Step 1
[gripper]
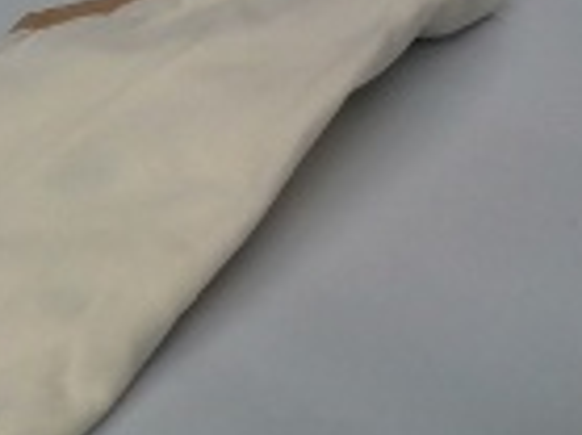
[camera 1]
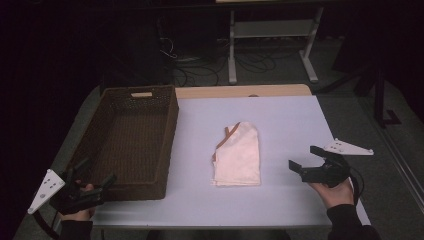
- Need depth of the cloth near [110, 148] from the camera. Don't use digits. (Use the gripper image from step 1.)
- twenty-seven centimetres
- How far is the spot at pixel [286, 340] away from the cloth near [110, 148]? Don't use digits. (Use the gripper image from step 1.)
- nine centimetres
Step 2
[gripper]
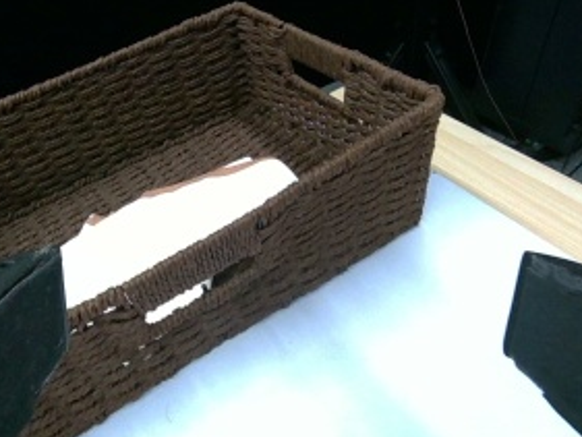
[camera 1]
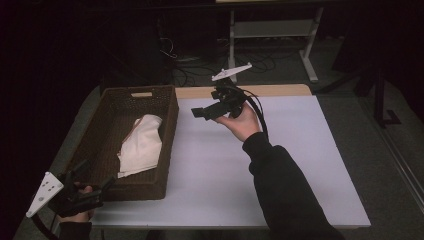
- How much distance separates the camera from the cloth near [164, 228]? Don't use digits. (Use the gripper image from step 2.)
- thirty-eight centimetres
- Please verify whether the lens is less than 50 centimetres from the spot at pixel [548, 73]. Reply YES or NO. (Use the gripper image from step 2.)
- NO
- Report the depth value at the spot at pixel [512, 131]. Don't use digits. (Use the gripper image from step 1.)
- twenty-six centimetres
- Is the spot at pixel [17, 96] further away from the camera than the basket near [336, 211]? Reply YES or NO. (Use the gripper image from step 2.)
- YES
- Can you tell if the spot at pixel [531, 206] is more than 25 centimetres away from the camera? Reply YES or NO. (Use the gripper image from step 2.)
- YES
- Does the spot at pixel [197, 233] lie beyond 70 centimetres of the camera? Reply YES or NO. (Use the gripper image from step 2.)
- NO
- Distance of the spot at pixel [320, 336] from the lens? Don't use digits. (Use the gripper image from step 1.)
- twenty-two centimetres
